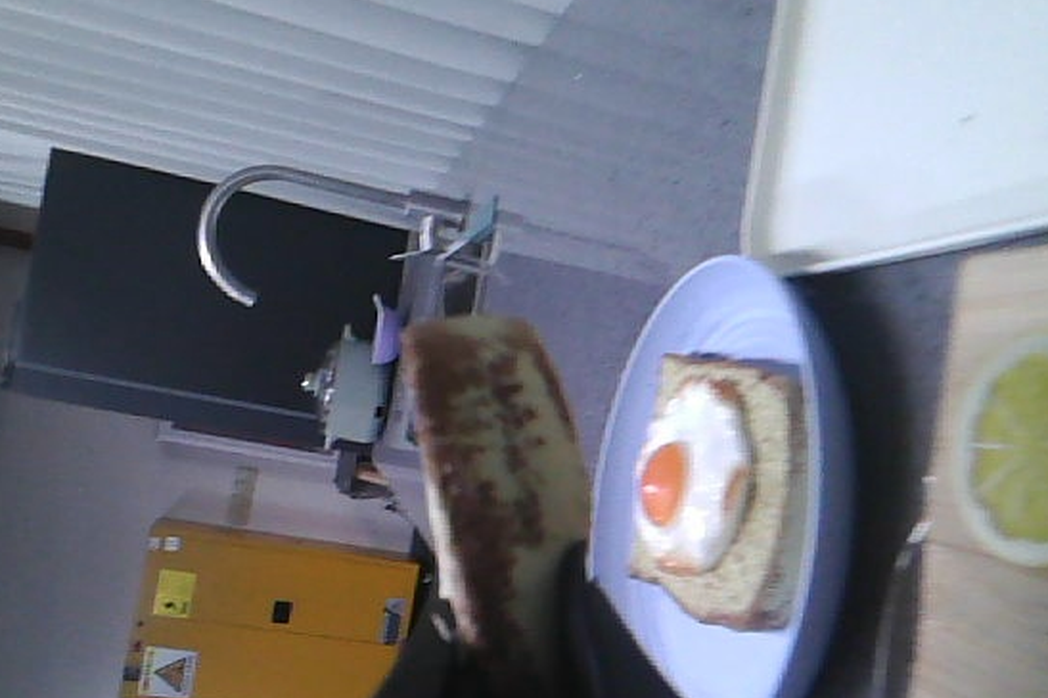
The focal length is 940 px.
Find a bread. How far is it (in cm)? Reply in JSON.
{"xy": [744, 593], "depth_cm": 35.3}
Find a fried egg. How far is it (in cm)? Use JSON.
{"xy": [692, 468], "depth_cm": 38.9}
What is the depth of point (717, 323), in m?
0.44
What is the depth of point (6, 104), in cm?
182.1
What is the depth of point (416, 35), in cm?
114.4
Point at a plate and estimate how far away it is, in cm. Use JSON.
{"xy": [744, 679], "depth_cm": 38.1}
